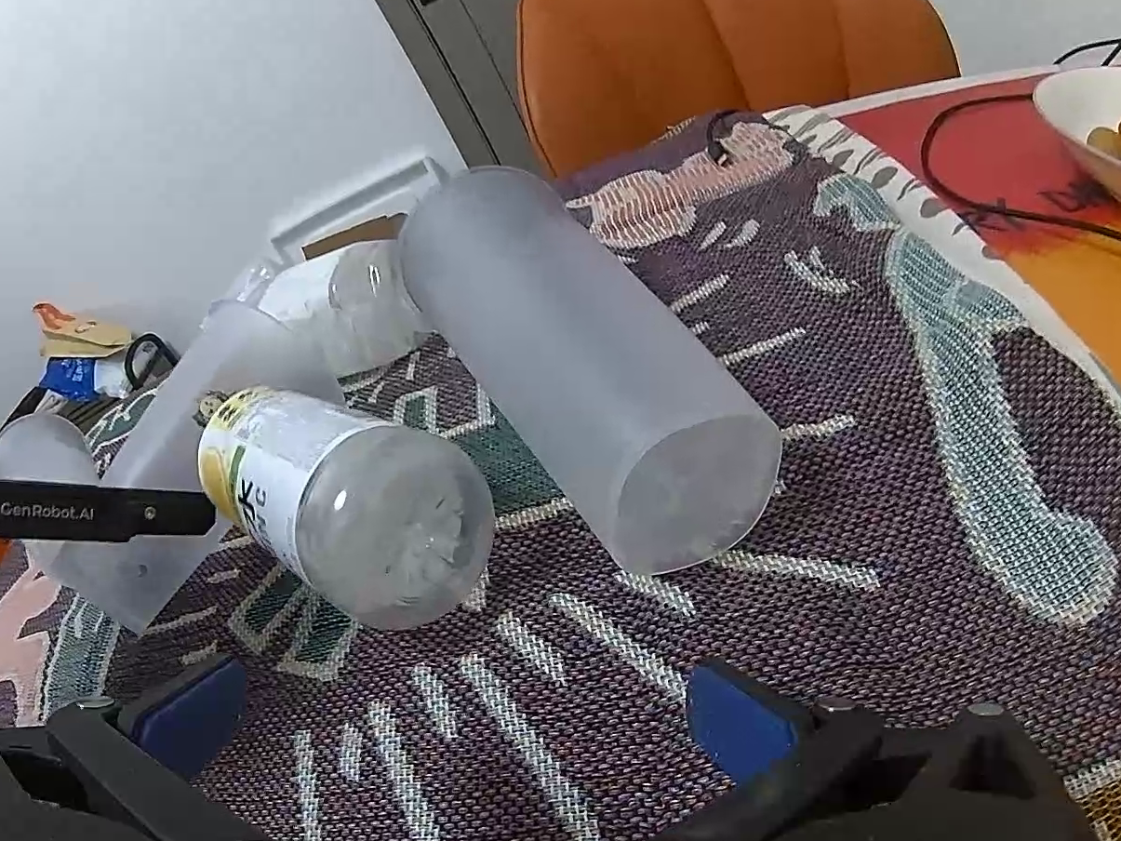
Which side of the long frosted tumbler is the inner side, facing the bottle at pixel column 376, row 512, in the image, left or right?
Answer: left
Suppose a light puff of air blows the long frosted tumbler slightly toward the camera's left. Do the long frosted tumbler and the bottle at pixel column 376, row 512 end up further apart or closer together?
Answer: closer together
